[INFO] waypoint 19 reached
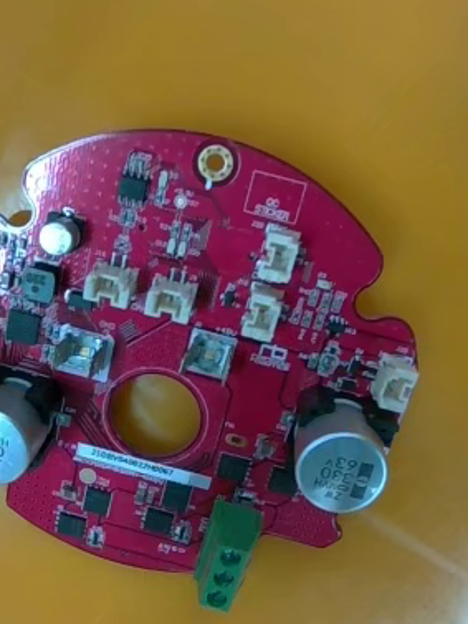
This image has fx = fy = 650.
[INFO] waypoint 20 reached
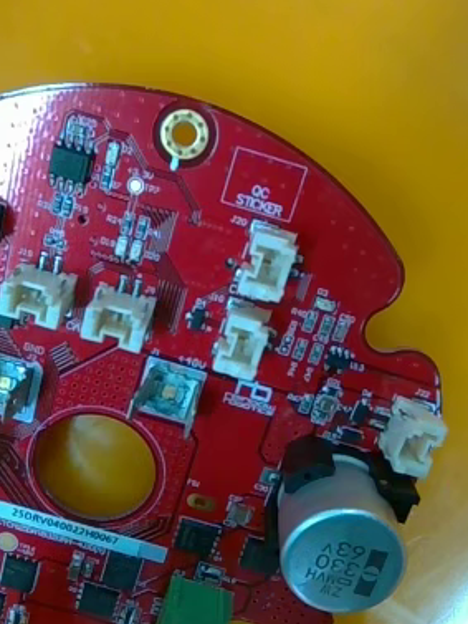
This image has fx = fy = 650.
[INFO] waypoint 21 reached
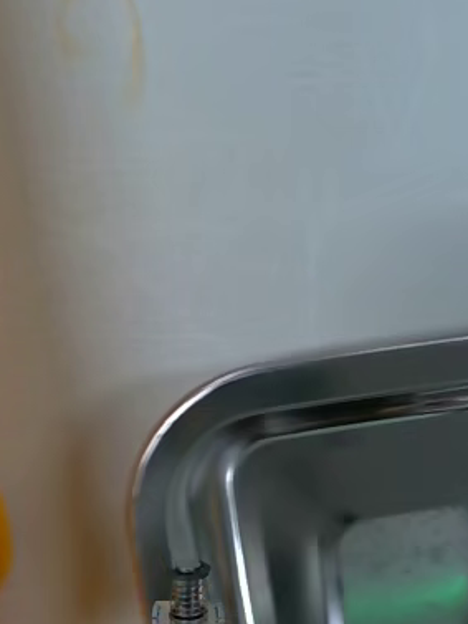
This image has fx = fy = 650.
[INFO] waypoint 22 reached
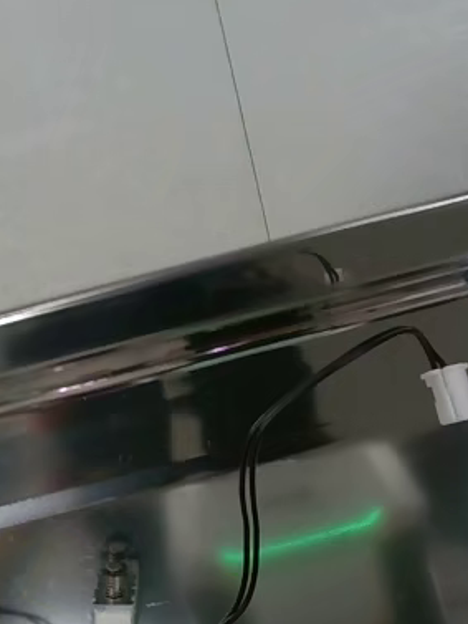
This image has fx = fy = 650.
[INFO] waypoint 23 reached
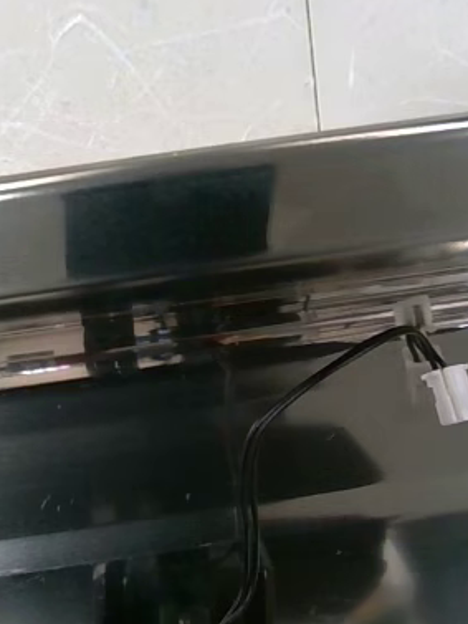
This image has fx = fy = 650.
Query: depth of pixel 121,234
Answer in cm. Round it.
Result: 6
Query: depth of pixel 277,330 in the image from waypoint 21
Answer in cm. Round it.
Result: 19
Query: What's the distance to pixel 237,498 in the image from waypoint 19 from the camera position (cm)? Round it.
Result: 13
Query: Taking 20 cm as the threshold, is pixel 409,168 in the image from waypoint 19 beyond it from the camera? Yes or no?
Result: No
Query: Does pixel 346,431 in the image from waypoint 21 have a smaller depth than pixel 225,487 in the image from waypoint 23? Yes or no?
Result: No
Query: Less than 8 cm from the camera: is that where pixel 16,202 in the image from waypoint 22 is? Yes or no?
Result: No
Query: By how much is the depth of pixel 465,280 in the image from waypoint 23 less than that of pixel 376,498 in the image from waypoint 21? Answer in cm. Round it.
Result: 10
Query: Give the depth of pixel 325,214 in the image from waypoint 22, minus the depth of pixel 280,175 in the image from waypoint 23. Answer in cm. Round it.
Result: 9
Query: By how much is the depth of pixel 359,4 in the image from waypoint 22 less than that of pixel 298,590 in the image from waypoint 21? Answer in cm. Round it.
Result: 5
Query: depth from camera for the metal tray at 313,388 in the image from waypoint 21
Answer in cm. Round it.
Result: 16
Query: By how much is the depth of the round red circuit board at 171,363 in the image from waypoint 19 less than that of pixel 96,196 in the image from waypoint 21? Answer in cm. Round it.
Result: 6
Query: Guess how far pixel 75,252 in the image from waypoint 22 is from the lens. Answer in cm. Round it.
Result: 15
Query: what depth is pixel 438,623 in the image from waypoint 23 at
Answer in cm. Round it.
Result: 11
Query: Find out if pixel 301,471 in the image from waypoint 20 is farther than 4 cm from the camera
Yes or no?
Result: Yes
